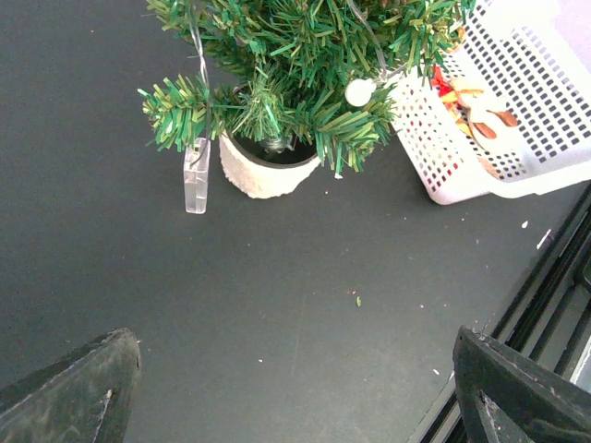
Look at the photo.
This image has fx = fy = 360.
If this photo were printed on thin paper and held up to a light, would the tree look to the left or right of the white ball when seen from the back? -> Right.
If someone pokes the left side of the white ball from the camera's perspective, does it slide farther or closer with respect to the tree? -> Farther.
